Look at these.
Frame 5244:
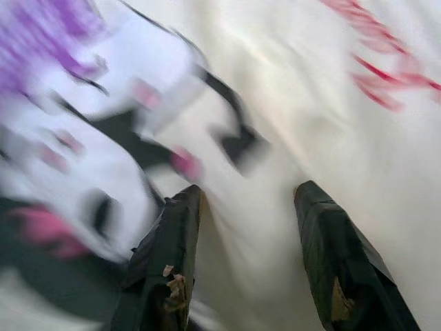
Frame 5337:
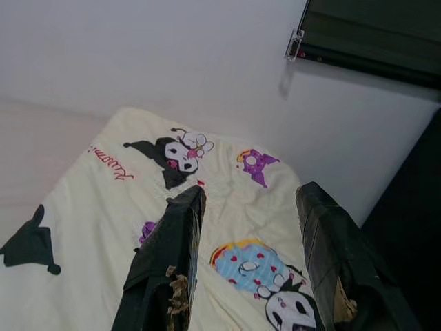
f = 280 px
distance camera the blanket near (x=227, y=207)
Looks like 639 millimetres.
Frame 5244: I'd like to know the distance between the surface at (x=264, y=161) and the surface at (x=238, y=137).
15 millimetres or so.
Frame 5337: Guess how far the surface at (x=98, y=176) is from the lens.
Approximately 606 millimetres.
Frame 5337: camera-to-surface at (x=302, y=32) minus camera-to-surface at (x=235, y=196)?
102 millimetres farther.
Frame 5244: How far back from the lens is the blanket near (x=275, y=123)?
The depth is 115 millimetres.
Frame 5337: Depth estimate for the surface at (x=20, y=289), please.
Somewhere near 375 millimetres.
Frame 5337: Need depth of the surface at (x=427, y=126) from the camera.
Close to 907 millimetres.
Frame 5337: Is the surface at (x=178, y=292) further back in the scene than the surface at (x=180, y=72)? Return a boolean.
False
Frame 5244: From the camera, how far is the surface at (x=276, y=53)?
Approximately 125 millimetres.
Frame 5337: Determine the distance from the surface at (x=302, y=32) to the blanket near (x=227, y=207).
It comes to 533 millimetres.
